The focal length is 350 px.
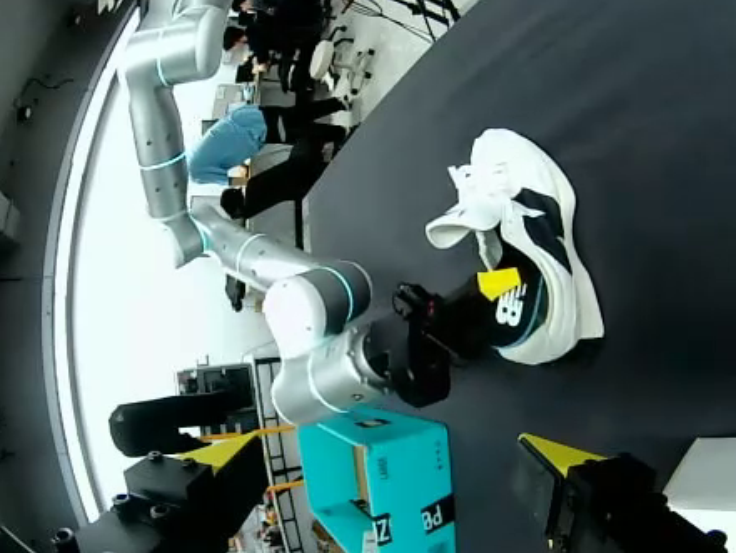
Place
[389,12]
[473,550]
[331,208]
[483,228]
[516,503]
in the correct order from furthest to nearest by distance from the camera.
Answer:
[389,12] > [331,208] > [473,550] > [516,503] > [483,228]

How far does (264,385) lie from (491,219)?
322.6cm

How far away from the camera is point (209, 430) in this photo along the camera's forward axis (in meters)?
2.37

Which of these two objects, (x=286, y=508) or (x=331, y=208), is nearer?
(x=331, y=208)

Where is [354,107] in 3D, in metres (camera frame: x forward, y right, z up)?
(2.738, -0.129, 1.424)

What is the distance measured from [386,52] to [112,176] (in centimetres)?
279.8

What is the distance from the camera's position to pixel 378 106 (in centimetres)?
75.2

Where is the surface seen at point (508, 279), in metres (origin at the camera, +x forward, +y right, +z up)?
(0.314, 0.132, -0.002)

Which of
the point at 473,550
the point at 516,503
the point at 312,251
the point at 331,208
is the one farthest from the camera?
the point at 312,251

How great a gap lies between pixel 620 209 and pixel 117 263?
11.528 feet

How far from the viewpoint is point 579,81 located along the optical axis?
1.040 feet

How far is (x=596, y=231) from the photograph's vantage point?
12.59 inches

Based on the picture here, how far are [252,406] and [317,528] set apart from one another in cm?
158.8

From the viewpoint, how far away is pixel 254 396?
259.5 cm

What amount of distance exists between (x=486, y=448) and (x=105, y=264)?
3410mm

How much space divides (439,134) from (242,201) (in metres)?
1.75

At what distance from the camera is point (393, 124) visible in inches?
27.32

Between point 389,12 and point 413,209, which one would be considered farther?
point 389,12

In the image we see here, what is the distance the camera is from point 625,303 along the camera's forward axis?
0.29m

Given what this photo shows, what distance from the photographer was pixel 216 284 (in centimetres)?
308.3

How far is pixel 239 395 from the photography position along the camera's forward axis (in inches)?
97.04

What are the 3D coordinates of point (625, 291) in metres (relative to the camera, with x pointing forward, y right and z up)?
(0.288, 0.259, -0.010)

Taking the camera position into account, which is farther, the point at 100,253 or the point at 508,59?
the point at 100,253
